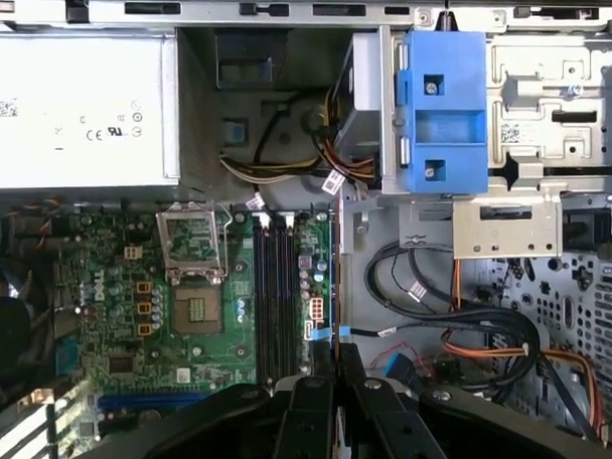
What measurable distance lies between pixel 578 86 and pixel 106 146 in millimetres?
251

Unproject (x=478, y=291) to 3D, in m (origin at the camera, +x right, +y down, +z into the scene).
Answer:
(0.161, 0.058, 0.369)

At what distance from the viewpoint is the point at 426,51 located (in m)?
0.198

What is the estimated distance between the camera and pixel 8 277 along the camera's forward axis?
24.8 cm

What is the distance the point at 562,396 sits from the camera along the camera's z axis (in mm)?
241

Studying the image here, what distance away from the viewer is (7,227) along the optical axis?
0.276 meters

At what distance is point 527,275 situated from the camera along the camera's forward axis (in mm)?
311

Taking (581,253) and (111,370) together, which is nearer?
(581,253)

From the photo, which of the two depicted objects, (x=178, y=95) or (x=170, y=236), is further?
(x=170, y=236)

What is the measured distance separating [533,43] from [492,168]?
0.071 metres

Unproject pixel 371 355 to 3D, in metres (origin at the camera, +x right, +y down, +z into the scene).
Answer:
(0.061, 0.117, 0.367)

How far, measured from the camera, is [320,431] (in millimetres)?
87

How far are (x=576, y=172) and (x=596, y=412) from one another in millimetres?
142

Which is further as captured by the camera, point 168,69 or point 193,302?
point 193,302

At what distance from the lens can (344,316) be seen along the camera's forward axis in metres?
0.366

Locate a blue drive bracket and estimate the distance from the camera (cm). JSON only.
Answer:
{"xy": [442, 111], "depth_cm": 20.1}

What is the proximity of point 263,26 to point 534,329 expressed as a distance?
275 mm

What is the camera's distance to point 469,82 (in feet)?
0.657
